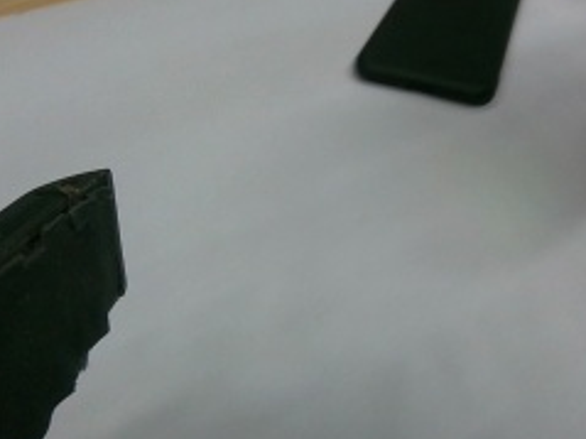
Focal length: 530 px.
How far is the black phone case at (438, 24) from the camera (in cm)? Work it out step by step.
Physical span ≈ 7.2 cm
Edges: (389, 12), (505, 41)
Span in the image = √((505 - 389)² + (41 - 12)²) = 120 px
Distance from the camera = focal length × physical span / span in the image = 530 × 7.2 / 120 = 31.8 cm
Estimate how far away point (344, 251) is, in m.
0.21
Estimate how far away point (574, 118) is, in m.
0.28
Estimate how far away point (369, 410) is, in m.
0.17
